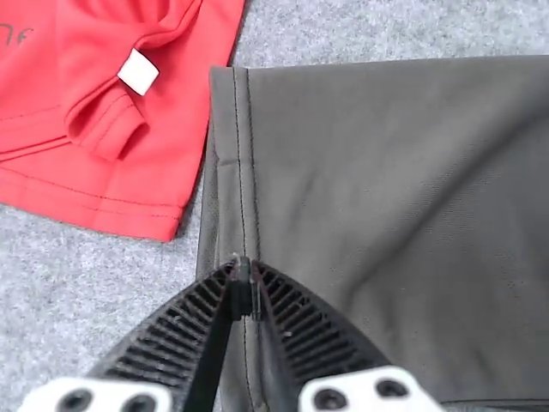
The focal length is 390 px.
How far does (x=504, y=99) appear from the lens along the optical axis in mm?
177

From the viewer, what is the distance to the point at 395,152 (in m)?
0.185

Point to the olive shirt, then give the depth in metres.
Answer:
(385,215), 0.181 metres

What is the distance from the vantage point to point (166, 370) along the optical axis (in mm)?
82

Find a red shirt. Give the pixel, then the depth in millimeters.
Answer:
(85, 86), 189 millimeters

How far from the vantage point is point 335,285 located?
7.06 inches

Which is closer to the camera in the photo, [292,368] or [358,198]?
[292,368]

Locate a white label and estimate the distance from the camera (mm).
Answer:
(137, 72), 190 mm

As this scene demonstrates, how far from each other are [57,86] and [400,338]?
209 mm

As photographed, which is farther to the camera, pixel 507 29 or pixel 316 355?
pixel 507 29

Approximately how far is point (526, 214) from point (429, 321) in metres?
0.064

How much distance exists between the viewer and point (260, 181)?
7.60 inches

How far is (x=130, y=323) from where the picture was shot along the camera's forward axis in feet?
0.627

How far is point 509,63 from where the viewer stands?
180mm

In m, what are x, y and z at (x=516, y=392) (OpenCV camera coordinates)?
(0.106, 0.081, 0.164)

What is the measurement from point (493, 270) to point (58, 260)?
208 millimetres

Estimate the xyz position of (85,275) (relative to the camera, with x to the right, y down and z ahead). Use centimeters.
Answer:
(-9.1, 3.7, 19.8)

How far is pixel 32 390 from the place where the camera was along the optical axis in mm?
193

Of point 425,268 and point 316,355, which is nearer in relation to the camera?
point 316,355

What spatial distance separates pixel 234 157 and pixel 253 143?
0.46 inches
